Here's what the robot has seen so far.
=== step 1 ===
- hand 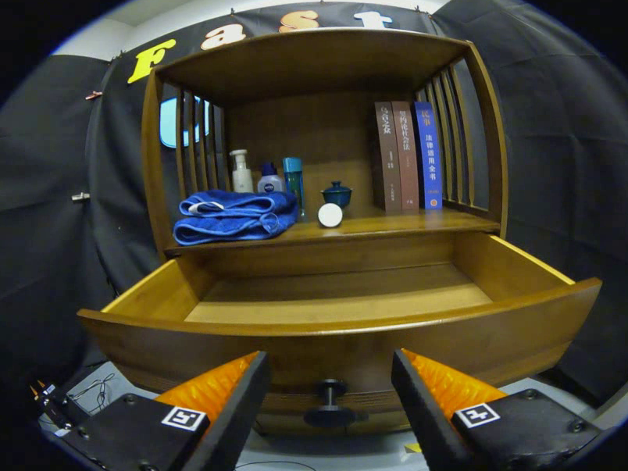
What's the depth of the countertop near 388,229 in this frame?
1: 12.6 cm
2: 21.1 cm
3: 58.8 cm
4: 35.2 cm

4

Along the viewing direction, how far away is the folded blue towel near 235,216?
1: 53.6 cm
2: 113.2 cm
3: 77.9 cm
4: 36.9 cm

4

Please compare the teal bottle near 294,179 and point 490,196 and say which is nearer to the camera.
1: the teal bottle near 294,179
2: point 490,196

2

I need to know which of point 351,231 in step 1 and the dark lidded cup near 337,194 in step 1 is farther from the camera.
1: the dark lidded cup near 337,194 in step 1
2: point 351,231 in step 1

1

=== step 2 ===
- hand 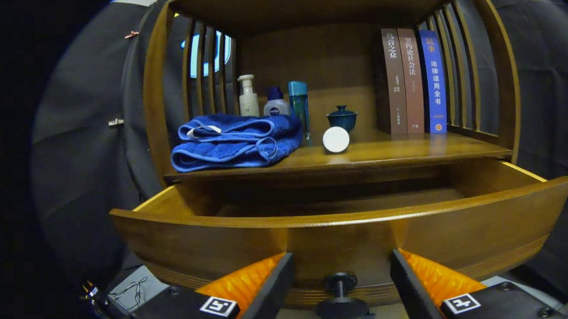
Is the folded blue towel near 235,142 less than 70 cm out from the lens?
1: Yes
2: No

1

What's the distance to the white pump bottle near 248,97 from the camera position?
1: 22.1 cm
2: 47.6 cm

2

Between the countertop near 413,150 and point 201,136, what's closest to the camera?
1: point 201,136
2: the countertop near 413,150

2

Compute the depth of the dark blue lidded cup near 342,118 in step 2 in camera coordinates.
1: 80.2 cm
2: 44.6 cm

2

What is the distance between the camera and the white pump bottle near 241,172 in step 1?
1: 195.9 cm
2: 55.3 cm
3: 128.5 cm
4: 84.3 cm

2

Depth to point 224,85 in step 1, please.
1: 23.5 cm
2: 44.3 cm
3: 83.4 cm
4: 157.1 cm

2

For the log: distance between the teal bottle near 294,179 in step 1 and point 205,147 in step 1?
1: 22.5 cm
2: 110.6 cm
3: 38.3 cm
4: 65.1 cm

1

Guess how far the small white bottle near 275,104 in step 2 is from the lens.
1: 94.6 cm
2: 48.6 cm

2

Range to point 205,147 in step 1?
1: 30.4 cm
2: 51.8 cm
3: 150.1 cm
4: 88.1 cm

2

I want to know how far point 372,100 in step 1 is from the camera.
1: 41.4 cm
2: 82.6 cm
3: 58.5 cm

3

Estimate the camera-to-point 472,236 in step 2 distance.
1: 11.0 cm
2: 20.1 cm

1

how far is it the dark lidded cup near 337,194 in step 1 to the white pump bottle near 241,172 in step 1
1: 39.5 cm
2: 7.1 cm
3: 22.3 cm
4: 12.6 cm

3

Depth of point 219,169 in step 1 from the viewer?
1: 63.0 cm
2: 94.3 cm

1

